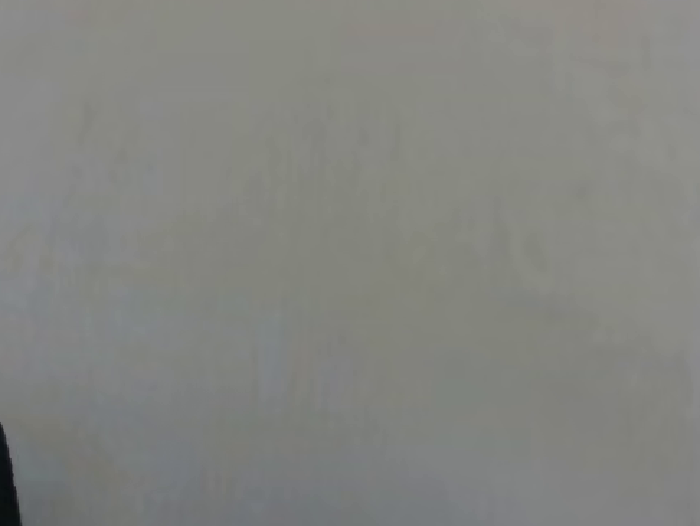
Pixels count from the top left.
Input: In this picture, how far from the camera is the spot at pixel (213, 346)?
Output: That's 39.5 centimetres.
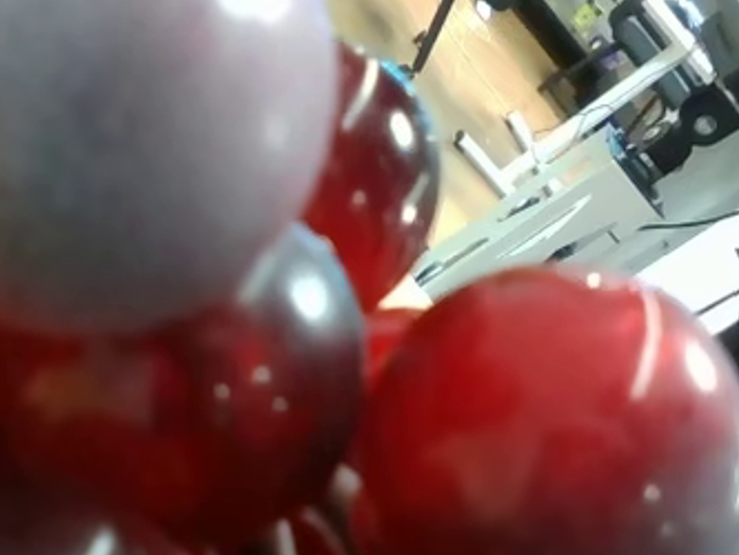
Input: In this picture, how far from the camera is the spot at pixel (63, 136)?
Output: That's 6.6 centimetres.
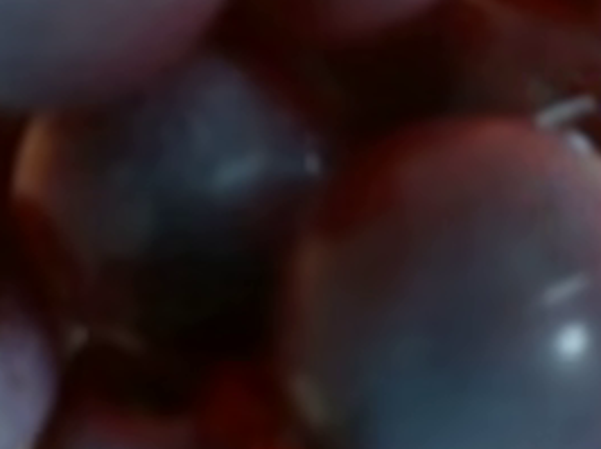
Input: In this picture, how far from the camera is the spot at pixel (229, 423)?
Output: That's 8.4 centimetres.
